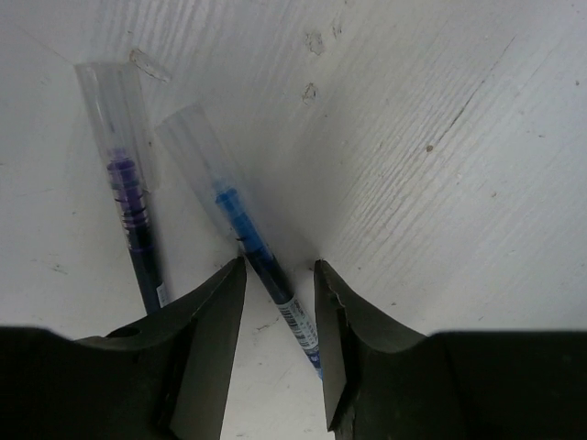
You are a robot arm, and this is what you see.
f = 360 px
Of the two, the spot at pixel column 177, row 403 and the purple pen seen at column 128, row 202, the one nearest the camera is the spot at pixel column 177, row 403.
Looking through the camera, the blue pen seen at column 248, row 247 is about fourteen centimetres away.
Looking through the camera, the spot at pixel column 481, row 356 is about three centimetres away.
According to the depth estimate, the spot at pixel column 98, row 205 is thirteen centimetres from the camera.
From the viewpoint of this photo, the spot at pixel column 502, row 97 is twelve centimetres away.
